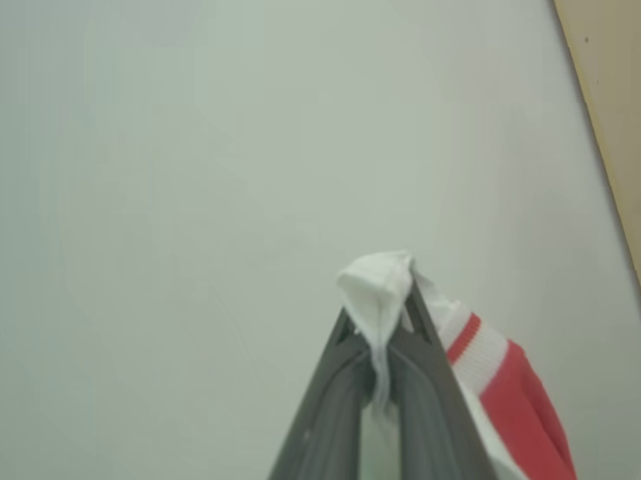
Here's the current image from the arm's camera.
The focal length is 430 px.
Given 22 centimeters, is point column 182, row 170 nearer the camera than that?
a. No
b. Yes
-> a
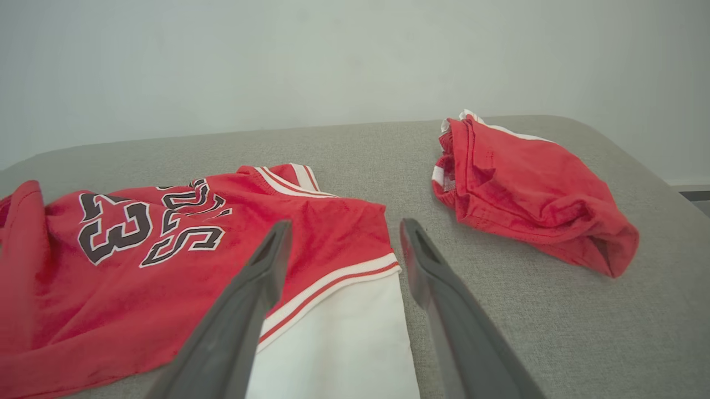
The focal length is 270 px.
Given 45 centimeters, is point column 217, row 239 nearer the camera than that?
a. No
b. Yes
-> b
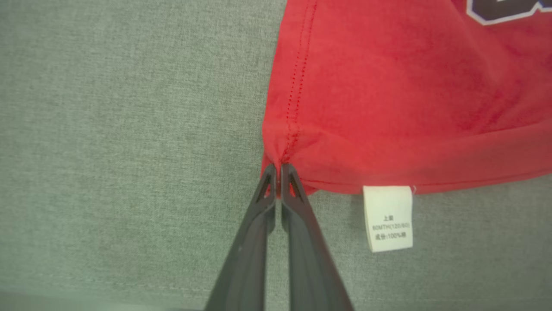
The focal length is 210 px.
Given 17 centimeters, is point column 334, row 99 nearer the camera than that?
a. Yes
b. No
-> a
